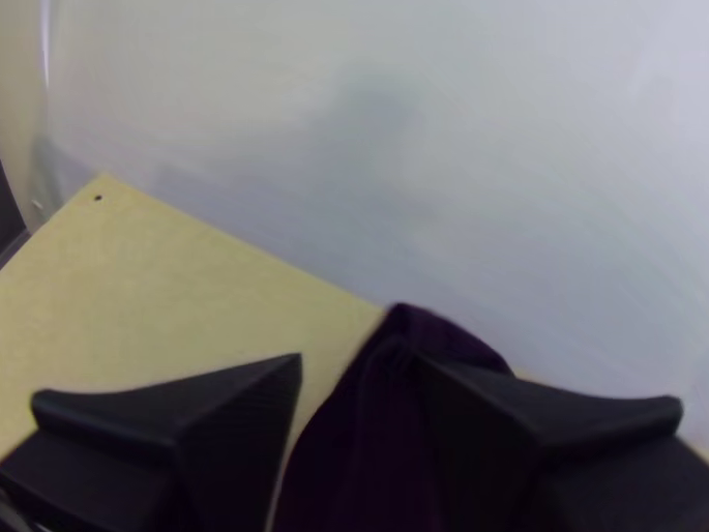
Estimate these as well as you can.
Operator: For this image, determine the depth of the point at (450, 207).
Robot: 32.1 cm
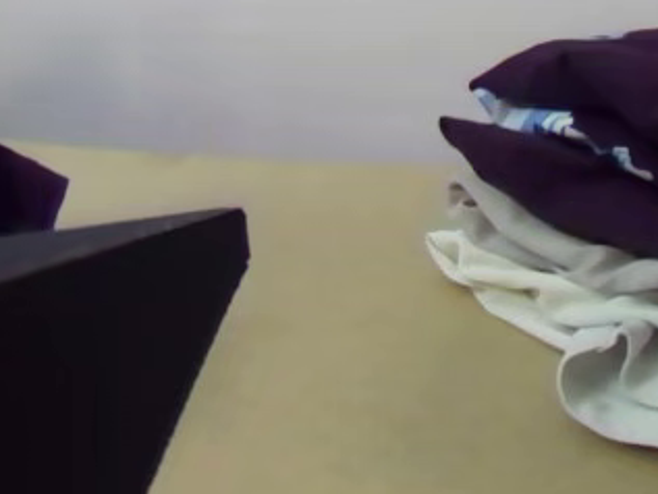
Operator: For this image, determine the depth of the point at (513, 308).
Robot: 36.0 cm
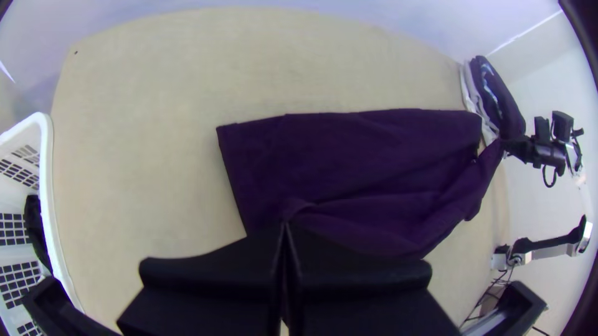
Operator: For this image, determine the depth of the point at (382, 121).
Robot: 28.8 cm
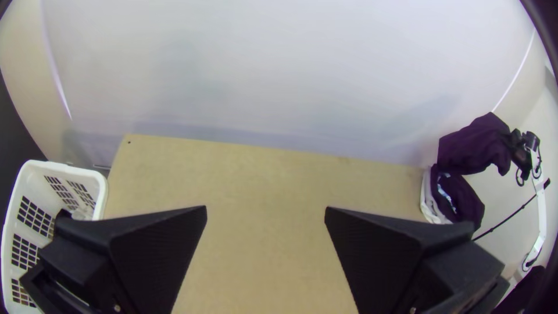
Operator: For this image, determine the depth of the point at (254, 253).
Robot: 34.4 cm
